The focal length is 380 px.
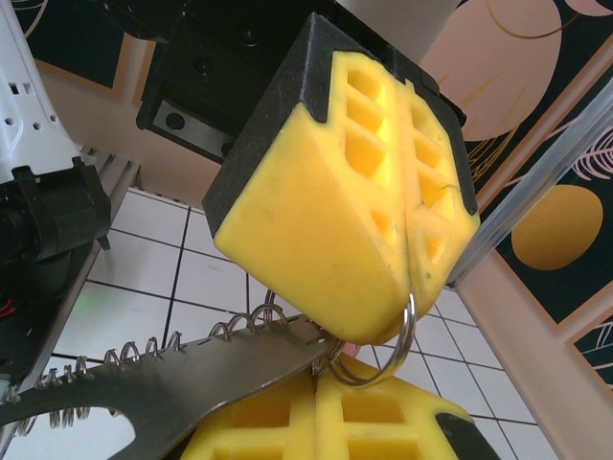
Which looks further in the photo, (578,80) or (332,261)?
(578,80)

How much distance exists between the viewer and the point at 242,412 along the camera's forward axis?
7.1cm

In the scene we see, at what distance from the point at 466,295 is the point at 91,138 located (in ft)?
2.720

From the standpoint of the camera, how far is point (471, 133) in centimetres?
70.9

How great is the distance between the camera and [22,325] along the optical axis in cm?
35.1

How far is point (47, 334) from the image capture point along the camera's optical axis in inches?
14.17

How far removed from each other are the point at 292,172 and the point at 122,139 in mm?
656

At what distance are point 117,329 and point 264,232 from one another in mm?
399

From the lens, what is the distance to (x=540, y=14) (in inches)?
23.64

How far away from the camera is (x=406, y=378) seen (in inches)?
21.83

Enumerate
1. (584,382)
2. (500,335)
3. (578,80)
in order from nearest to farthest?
1. (584,382)
2. (578,80)
3. (500,335)

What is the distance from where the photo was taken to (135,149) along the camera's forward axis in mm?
638

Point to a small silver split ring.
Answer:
[408, 327]

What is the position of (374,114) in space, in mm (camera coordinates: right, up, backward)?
(14, 25, -79)

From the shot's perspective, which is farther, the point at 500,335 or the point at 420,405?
the point at 500,335

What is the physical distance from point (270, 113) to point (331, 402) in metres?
0.055

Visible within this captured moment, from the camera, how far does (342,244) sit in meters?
0.062

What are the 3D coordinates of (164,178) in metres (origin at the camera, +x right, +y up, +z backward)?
(-0.253, 0.098, -0.673)
